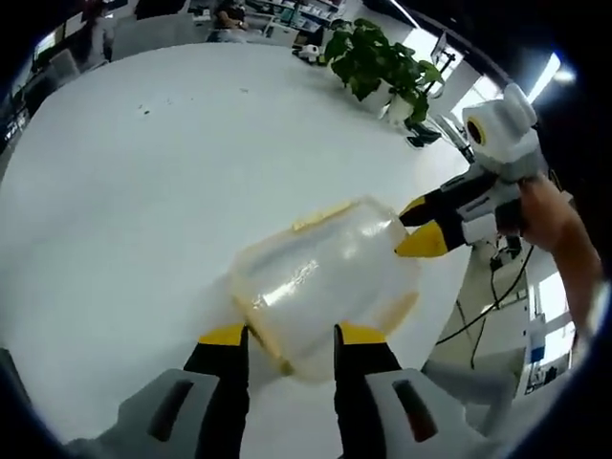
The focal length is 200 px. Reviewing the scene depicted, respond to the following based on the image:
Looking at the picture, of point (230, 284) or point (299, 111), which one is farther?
point (299, 111)

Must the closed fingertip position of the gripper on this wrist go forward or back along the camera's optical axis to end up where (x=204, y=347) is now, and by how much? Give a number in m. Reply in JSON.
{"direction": "back", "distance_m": 0.054}

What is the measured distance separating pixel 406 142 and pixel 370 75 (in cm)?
23.2

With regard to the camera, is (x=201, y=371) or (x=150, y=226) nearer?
(x=201, y=371)

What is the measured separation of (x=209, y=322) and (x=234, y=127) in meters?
0.277

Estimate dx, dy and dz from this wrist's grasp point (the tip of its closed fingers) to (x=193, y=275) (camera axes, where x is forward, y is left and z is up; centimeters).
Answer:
(4.5, 10.0, 0.9)

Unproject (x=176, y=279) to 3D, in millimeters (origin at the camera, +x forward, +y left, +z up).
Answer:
(161, 119, -45)

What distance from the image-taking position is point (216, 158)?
23.9 cm

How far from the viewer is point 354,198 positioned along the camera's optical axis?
0.297 metres

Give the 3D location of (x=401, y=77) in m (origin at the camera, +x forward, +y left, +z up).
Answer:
(0.388, -0.273, 0.425)

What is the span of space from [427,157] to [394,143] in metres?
0.182

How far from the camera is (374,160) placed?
0.377 meters

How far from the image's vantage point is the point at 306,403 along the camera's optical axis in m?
0.148

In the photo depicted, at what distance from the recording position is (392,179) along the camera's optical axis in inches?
14.60

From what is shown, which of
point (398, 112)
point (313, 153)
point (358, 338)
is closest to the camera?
point (358, 338)

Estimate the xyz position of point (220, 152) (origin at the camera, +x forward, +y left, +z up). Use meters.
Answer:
(0.246, 0.112, 0.108)

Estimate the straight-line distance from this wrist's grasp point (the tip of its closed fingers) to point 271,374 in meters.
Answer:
0.090

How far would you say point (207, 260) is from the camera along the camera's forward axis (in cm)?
18.1

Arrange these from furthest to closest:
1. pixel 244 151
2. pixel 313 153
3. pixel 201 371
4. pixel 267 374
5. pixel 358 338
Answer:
pixel 313 153 > pixel 244 151 > pixel 267 374 > pixel 358 338 > pixel 201 371

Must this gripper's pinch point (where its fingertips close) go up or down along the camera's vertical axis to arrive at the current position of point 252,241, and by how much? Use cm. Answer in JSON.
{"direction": "up", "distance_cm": 4.1}

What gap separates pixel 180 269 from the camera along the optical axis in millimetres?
167

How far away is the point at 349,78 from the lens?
18.88 inches

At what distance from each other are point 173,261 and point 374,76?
62.1 cm

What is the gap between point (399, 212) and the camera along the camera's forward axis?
12.84 inches

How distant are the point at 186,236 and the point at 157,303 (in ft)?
0.245

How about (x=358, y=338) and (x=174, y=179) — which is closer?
(x=358, y=338)

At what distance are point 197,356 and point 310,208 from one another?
0.215 meters
